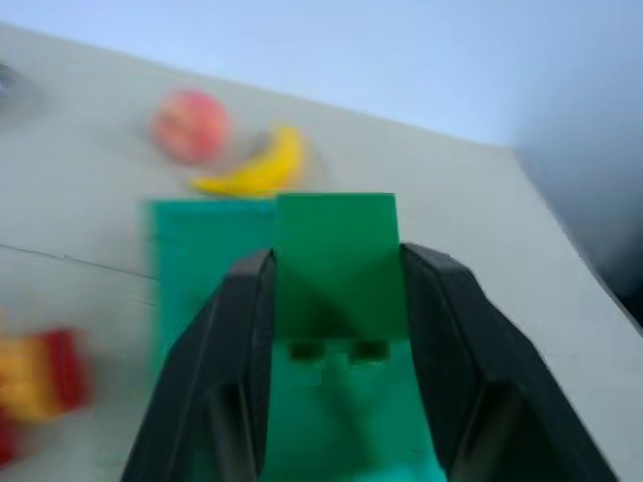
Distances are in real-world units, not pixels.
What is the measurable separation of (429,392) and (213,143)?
13.33 inches

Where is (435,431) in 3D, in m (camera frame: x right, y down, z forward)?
(0.023, 0.036, 0.075)

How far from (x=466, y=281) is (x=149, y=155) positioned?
0.372m

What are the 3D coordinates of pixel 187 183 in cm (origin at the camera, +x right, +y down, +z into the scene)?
(-12.0, -5.3, 36.8)

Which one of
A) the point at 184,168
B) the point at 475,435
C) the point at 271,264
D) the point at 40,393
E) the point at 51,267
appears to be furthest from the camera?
the point at 184,168

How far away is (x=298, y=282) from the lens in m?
0.095

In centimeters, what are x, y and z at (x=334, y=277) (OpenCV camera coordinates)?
(0.4, 0.9, 9.5)

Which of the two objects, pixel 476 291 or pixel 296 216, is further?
pixel 296 216

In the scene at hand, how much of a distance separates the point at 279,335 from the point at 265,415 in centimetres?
2.2

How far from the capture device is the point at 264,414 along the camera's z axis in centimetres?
7.4

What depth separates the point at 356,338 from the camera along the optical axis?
0.092m

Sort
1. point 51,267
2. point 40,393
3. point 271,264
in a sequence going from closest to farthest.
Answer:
point 271,264
point 40,393
point 51,267

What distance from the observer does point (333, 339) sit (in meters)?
0.092

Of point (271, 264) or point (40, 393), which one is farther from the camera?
point (40, 393)

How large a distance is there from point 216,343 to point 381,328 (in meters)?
0.043

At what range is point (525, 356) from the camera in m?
0.062

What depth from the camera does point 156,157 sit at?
0.382m

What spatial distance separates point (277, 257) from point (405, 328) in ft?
0.115

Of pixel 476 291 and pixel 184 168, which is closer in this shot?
pixel 476 291

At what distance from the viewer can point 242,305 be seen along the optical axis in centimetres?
6.9

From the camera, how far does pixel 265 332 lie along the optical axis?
0.077m

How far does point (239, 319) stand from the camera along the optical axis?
66 mm

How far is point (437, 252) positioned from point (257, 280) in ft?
0.138
